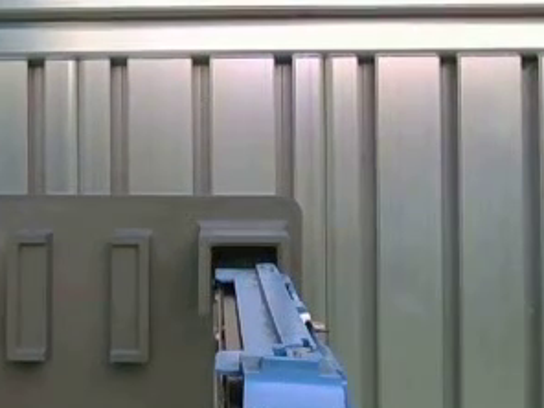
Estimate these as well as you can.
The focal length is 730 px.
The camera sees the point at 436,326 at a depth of 14 inches.
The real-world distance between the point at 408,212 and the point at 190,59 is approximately 5 inches.
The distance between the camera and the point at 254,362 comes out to 5 inches.
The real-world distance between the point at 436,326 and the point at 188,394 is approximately 5 inches.
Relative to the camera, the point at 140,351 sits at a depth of 13 inches.
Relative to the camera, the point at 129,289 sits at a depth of 13 inches.
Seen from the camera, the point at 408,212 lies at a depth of 14 inches.
